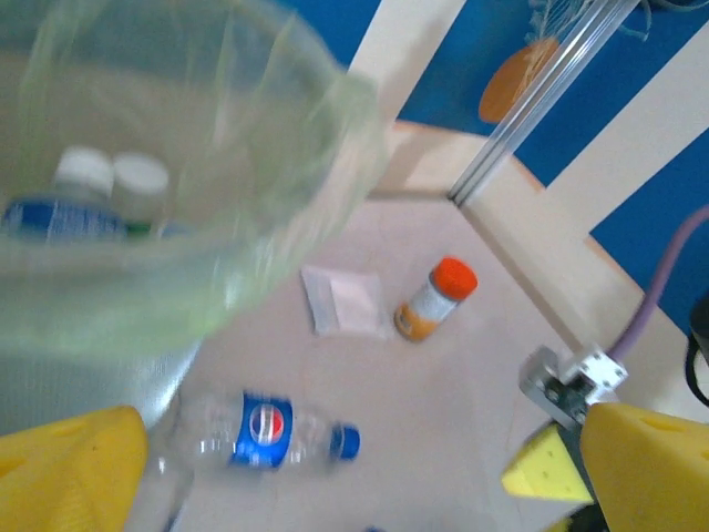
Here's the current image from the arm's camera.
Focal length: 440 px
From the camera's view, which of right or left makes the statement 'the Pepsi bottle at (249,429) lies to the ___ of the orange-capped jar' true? Left
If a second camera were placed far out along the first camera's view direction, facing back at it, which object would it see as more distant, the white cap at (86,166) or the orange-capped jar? The white cap
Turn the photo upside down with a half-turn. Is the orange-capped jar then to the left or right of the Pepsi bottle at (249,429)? Left
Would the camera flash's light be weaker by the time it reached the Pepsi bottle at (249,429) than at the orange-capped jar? No
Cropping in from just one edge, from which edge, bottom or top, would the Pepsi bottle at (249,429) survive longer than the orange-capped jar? Top
